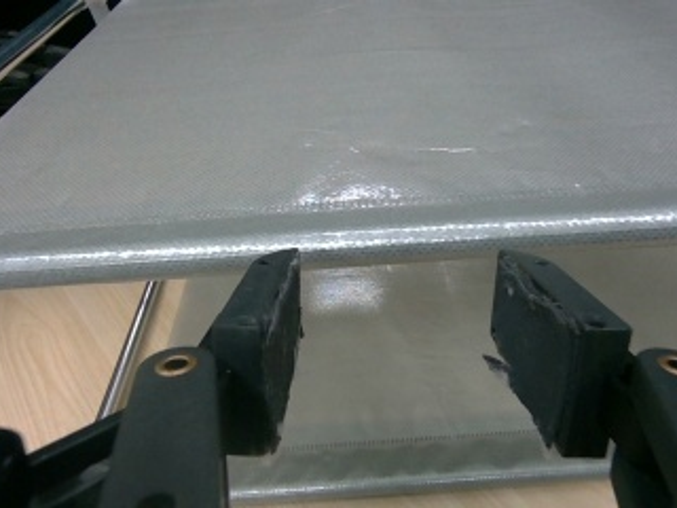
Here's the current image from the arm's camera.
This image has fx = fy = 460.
> The surface at (132, 314): more than 70 centimeters from the lens or not?
no
> Is it the surface at (386, 314) or the surface at (549, 470) that's closer to the camera? Tell me briefly.
The surface at (549, 470) is nearer.
> Can you tell how far the surface at (434, 276) is from the camera? Round it. Tell me briefly.
It's about 35 centimeters away.
> depth of the surface at (468, 443)
Round it. Tell me briefly.
Depth: 27 centimeters.
